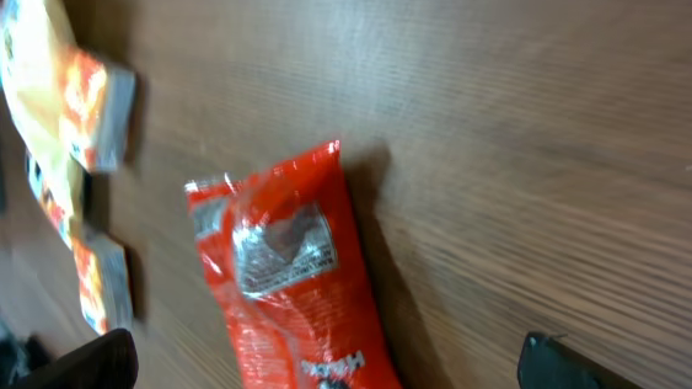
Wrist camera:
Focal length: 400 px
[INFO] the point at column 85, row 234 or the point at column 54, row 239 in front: the point at column 85, row 234
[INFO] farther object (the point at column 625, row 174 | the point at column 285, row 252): the point at column 285, row 252
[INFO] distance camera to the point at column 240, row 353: 19.3 centimeters
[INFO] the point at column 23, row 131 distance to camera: 28.5 centimeters
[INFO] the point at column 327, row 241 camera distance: 16.2 centimeters
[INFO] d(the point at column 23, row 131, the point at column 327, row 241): 27.1 centimeters
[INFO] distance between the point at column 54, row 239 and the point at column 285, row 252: 39.4 centimeters
